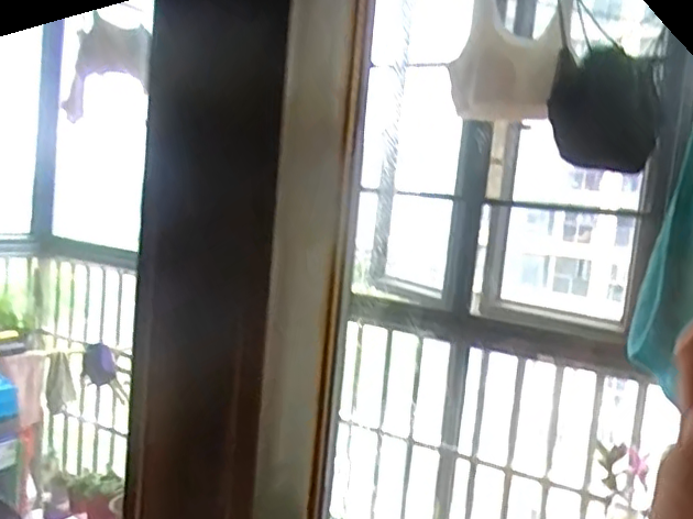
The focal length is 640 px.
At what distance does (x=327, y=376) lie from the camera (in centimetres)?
32.1

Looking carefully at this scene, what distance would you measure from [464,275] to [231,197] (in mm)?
1663

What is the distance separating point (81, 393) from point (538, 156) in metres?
1.912

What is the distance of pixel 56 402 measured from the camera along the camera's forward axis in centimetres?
255.4

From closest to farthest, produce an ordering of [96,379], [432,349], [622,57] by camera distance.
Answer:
1. [622,57]
2. [432,349]
3. [96,379]

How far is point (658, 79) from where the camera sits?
1271 millimetres

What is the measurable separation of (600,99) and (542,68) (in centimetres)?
15.7

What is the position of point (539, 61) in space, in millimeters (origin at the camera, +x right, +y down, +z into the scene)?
(402, -414, 1341)

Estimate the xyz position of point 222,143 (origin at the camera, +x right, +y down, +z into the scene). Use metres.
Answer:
(-0.059, -0.055, 0.305)

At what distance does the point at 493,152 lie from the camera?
6.087ft

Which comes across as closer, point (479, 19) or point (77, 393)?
point (479, 19)

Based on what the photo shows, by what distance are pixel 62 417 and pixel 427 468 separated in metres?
1.547

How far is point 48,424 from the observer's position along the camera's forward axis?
8.540 feet

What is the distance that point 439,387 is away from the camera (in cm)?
196.3

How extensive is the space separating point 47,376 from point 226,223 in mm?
2374

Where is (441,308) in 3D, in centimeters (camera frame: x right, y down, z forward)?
(28.7, 14.7, 193.9)

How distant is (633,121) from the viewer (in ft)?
4.200

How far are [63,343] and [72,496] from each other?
0.606 metres

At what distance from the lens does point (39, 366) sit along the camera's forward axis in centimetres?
235.3

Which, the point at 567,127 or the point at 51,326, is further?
the point at 51,326

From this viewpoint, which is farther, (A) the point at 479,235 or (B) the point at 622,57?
(A) the point at 479,235

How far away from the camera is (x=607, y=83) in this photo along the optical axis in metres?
1.243

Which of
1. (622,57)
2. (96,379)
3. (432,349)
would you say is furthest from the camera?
(96,379)
